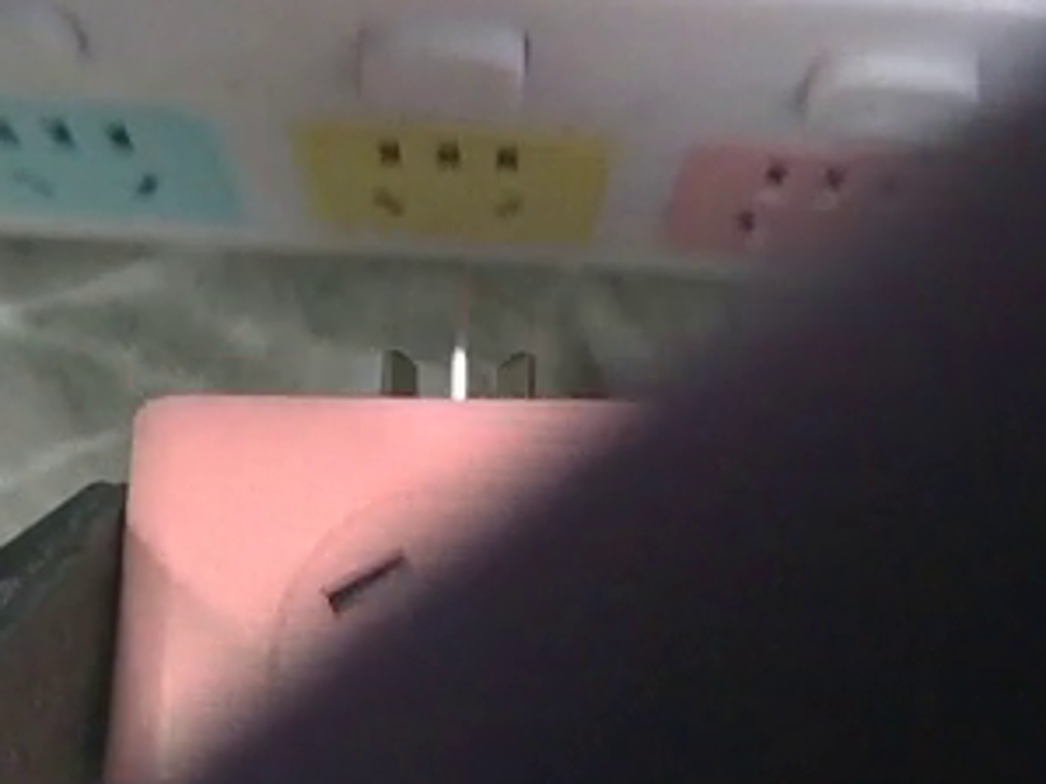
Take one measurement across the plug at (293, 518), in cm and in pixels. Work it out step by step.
Real size ≈ 2.4 cm
Endpoints: (192, 395), (365, 606)
Size in pixels = √((365 − 192)² + (606 − 395)²) = 273 px
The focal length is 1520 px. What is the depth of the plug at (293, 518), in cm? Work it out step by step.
Depth = focal length × real size ÷ size in pixels = 1520 × 2.4 ÷ 273 = 13.4 cm
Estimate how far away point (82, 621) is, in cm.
11.7
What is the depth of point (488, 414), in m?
0.14
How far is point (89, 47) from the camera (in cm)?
14.0
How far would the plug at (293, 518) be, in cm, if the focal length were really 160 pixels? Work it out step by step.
Depth = focal length × real size ÷ size in pixels = 160 × 2.4 ÷ 273 = 1.4 cm
